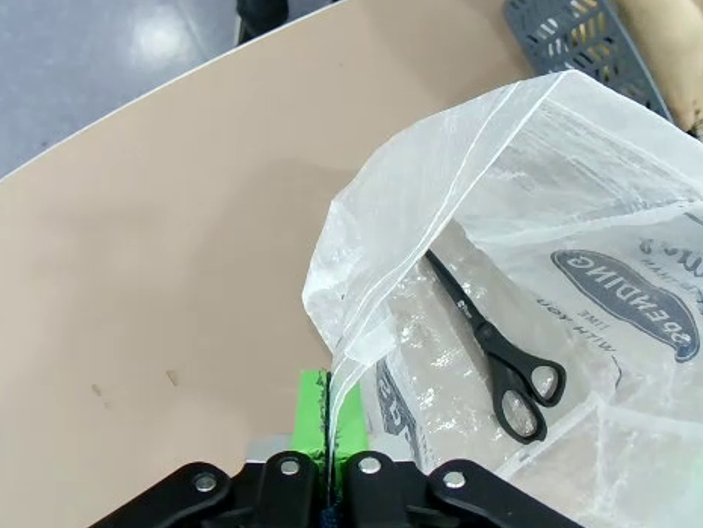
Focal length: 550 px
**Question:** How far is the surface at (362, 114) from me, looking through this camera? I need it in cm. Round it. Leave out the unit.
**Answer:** 41

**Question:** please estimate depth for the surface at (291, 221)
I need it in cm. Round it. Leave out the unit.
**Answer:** 40

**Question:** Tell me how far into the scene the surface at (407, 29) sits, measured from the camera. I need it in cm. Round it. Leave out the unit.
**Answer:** 41

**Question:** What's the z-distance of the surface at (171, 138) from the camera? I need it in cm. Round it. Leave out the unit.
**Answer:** 38

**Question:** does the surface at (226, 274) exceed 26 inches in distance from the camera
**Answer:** no

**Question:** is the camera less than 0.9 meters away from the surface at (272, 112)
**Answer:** yes

